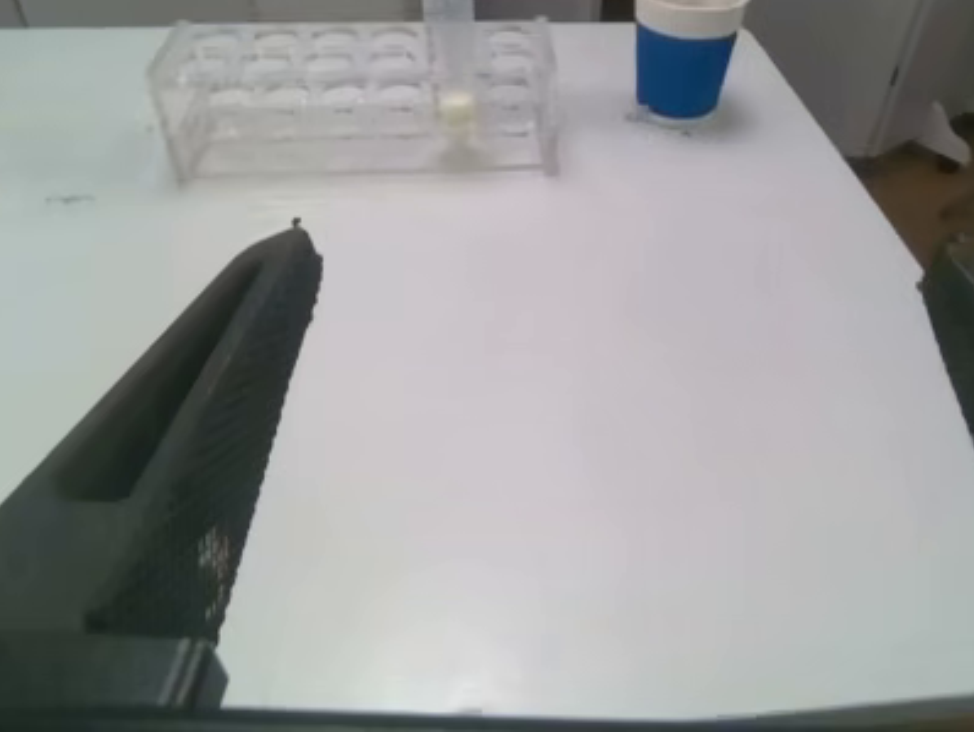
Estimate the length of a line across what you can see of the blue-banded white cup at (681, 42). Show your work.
Real span ≈ 6.2 cm
Opposite edges: (637, 42), (732, 42)
Span in the image = 732 - 637 = 95 px
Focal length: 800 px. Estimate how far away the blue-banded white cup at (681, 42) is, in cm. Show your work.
Distance from the camera = focal length × real span / span in the image = 800 × 6.2 / 95 = 52.2 cm
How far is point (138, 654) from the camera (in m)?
0.06
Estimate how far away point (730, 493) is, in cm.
33.4
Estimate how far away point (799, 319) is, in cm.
41.7
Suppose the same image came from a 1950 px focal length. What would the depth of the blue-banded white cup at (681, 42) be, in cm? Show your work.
Distance from the camera = focal length × real span / span in the image = 1950 × 6.2 / 95 = 127.3 cm
